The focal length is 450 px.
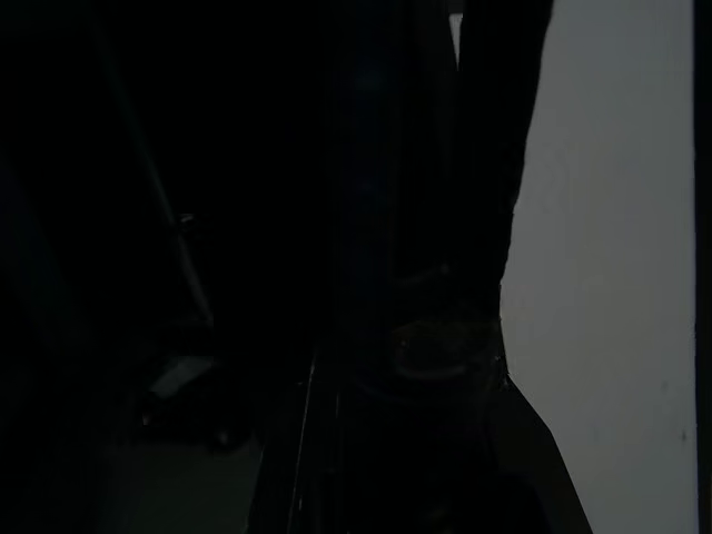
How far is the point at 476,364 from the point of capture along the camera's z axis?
74 millimetres

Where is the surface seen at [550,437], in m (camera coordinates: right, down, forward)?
(0.033, 0.030, 0.076)

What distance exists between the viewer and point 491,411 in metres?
0.073

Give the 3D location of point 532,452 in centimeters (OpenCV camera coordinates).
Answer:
(2.9, 3.1, 7.2)

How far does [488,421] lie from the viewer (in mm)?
72

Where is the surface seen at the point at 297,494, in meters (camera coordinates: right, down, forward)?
(-0.008, 0.033, 0.064)

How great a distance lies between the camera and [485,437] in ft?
0.230

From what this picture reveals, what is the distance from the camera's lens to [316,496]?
0.206 ft

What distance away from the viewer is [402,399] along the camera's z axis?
6.8cm

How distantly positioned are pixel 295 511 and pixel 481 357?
0.123ft

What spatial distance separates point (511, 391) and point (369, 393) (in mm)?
32

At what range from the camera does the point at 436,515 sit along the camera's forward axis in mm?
63

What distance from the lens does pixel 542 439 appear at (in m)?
0.075

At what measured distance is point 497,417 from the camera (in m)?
0.074
